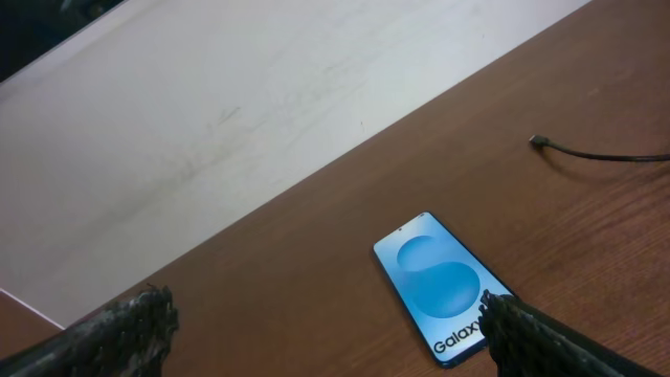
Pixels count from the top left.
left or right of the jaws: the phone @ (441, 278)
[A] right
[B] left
[A]
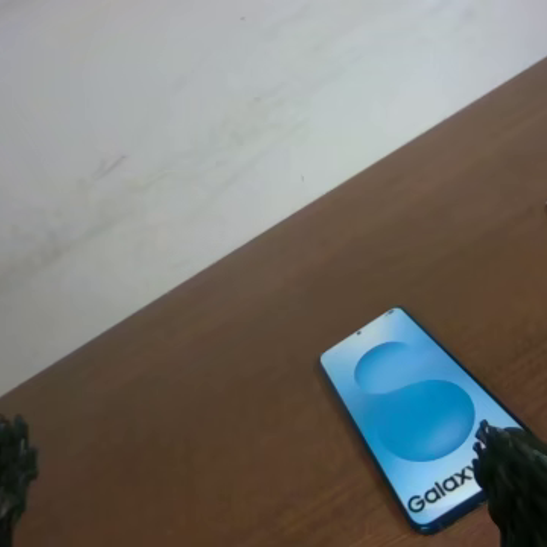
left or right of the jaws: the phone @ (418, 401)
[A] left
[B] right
[B]
